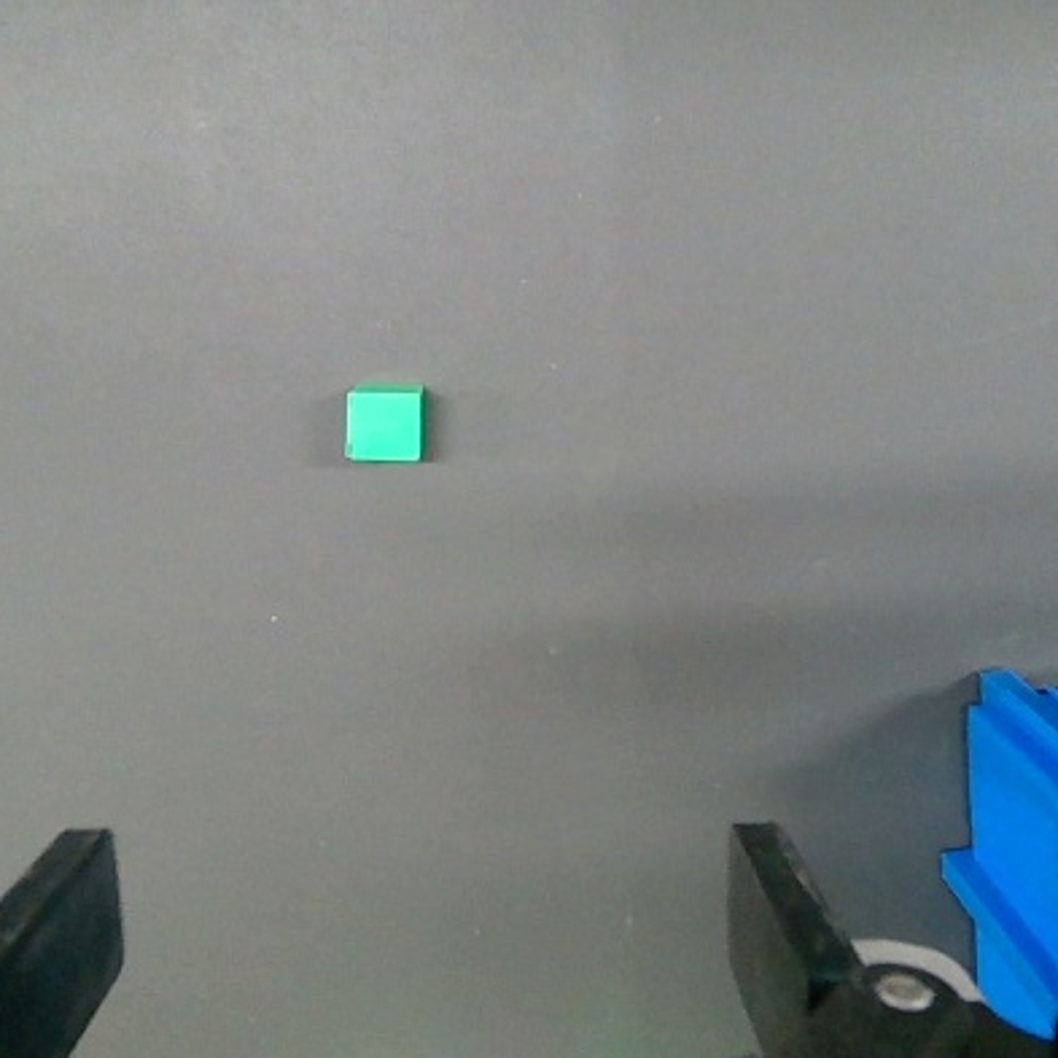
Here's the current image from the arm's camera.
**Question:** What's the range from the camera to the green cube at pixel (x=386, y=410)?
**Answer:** 53.6 centimetres.

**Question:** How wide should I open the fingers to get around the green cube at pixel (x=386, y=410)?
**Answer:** 3.8 centimetres.

